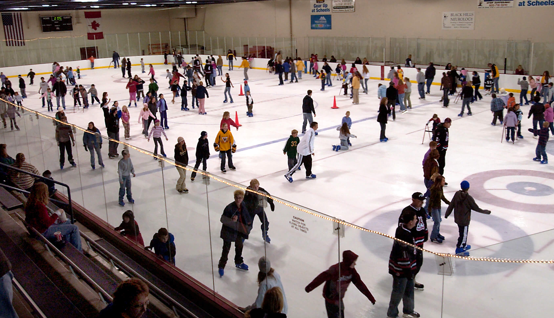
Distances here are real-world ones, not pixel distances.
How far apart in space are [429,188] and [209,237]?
15.8 feet

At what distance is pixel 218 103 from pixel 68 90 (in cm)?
1133

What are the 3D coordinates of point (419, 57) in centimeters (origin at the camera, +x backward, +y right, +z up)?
(-3146, 876, 624)

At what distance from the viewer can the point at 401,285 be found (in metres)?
4.88

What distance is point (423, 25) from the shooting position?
32.0 meters

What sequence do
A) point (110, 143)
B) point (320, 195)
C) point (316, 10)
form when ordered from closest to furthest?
point (110, 143)
point (320, 195)
point (316, 10)

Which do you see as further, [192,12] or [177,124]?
[192,12]

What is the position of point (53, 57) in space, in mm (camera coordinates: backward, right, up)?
(-43480, -18977, 8608)

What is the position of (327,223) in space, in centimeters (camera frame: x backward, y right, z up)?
(-515, 51, -65)

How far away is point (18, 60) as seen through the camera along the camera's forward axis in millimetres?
41610

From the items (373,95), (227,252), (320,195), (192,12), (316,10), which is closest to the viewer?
(227,252)

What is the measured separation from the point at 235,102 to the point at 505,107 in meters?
12.5

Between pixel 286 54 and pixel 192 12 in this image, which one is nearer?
pixel 286 54

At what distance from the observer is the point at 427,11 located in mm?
31528

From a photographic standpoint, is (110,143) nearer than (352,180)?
Yes

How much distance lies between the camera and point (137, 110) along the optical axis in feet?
78.2

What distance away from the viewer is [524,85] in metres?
21.8

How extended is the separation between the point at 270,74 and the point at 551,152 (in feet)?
78.9

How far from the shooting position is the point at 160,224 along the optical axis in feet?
25.9

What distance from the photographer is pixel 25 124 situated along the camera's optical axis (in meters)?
13.4

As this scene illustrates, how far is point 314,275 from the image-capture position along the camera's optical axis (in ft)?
17.6

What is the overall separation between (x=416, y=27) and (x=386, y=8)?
2753 mm

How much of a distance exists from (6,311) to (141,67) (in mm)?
42957
